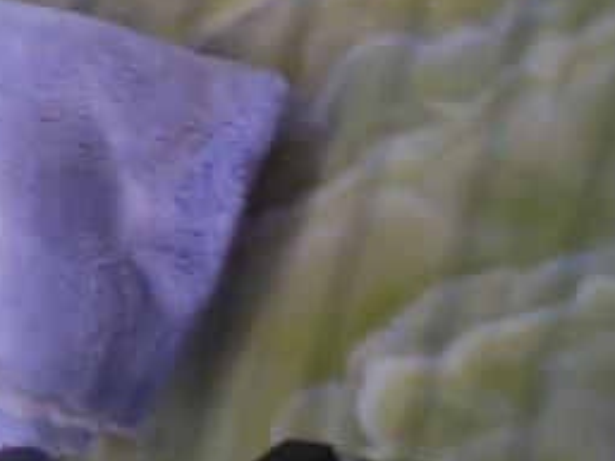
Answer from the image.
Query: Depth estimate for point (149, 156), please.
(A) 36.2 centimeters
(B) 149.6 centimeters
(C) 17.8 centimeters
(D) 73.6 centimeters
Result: A
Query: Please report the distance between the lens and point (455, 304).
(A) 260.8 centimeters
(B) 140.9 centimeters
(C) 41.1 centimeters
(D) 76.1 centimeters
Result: C
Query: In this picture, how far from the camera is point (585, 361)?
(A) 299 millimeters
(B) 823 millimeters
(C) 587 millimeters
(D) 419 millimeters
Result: D
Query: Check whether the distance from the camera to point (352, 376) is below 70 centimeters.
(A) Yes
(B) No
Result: A
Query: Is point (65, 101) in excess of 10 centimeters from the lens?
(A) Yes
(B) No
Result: A
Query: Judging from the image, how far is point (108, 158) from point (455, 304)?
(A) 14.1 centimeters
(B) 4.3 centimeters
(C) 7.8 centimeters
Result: A
